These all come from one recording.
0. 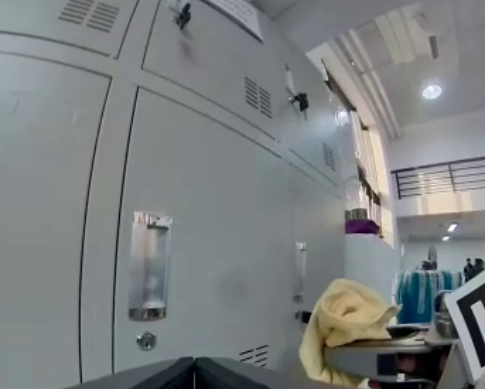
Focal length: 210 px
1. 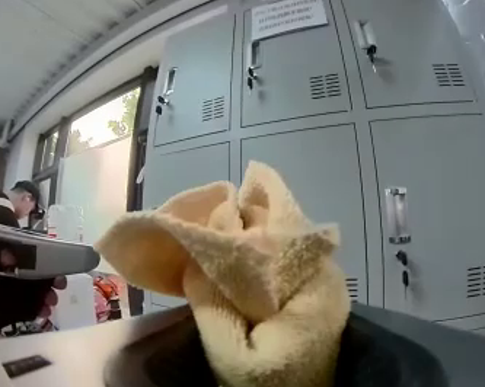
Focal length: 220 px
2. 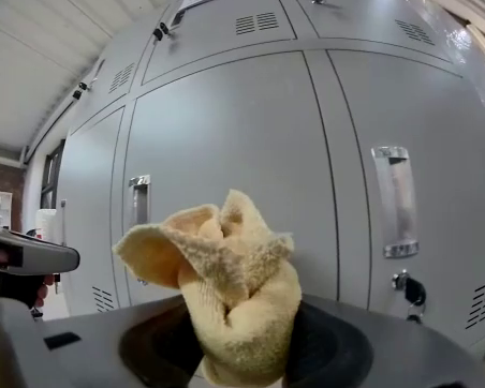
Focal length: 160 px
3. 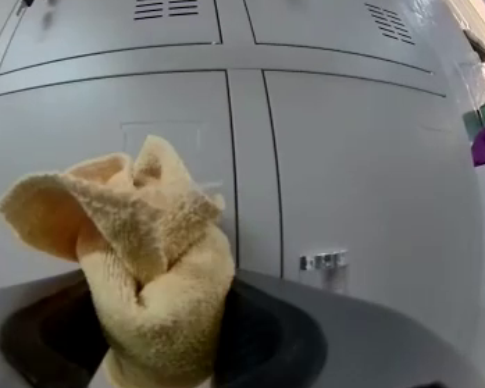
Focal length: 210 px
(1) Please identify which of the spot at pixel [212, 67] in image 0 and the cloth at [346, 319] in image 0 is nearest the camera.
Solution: The cloth at [346, 319] in image 0, by the look of it.
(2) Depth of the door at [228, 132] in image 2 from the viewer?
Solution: Roughly 17.1 centimeters.
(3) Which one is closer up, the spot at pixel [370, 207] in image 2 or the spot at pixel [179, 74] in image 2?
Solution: The spot at pixel [370, 207] in image 2 is the nearer one.
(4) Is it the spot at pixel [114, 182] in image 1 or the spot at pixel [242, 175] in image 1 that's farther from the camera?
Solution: The farther one is the spot at pixel [114, 182] in image 1.
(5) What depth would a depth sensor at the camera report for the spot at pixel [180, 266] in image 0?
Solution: 21.0 centimeters from the camera.
